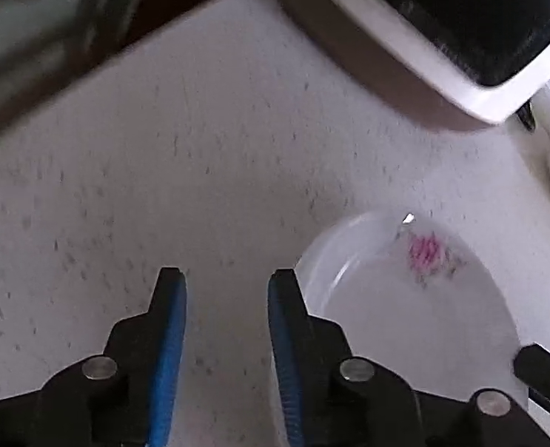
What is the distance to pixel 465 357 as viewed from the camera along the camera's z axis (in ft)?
0.652

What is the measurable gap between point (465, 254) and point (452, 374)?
57 millimetres

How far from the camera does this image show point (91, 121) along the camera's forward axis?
0.157 metres

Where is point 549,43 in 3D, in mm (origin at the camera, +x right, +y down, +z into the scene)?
(148, -87, 195)

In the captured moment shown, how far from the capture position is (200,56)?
0.205 m

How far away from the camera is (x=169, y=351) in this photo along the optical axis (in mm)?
89

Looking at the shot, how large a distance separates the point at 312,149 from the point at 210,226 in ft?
0.251

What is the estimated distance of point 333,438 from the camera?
0.072 m

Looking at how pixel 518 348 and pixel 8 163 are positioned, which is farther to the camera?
pixel 518 348

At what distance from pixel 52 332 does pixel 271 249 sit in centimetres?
9.0

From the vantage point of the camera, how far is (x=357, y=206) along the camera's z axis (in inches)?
8.77

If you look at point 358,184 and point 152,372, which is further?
point 358,184

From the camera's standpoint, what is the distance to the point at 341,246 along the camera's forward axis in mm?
180

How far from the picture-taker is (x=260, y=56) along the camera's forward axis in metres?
0.231

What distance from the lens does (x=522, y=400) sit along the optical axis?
193 millimetres

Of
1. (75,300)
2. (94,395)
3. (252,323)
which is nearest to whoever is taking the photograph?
(94,395)

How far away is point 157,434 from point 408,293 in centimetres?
15.0

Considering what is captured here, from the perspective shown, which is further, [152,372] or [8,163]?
[8,163]

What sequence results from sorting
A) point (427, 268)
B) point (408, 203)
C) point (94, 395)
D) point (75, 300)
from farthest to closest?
point (408, 203), point (427, 268), point (75, 300), point (94, 395)

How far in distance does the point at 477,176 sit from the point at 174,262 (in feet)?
0.832

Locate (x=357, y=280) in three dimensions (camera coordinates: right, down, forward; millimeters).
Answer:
(34, 24, 187)

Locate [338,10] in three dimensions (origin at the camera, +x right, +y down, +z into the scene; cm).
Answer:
(3.7, -11.4, 22.6)

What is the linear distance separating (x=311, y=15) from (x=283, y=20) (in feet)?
0.073
